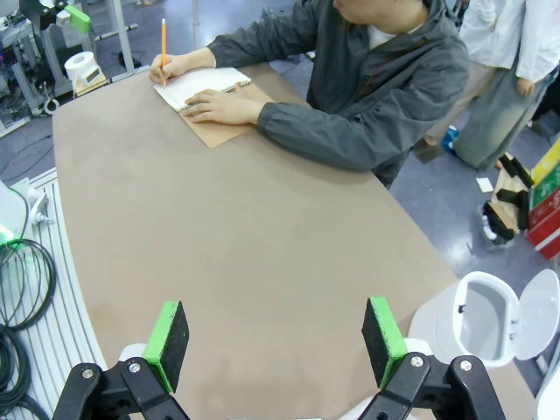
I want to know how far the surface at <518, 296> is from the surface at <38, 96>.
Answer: ~3564 mm
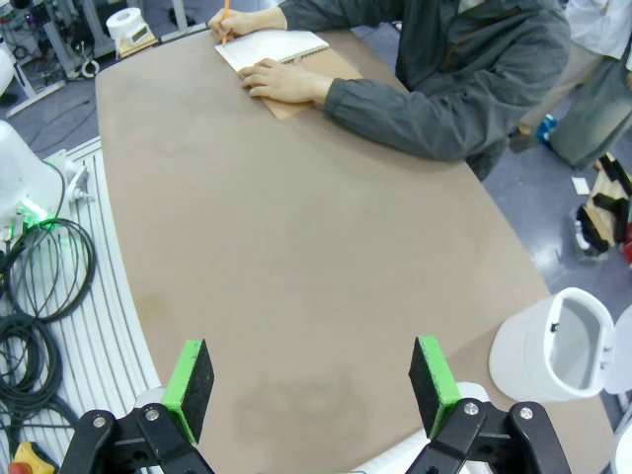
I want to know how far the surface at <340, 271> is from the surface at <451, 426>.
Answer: ~422 mm
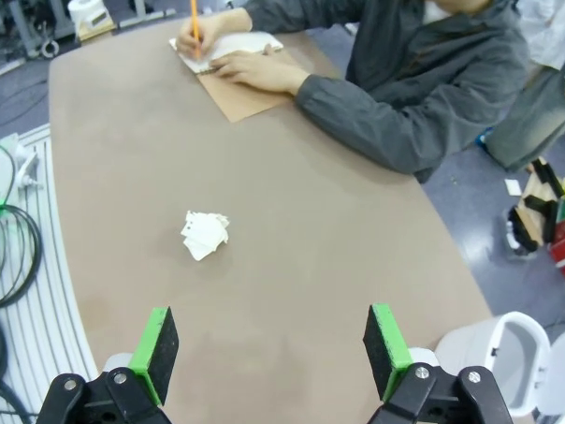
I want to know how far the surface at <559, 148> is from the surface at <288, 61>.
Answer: ~2942 mm
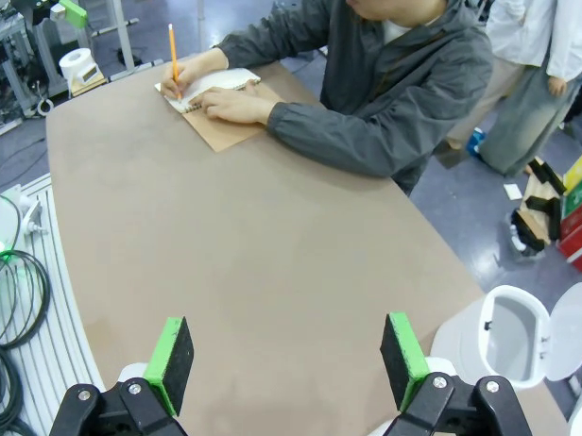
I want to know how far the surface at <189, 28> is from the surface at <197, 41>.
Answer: ~307 mm
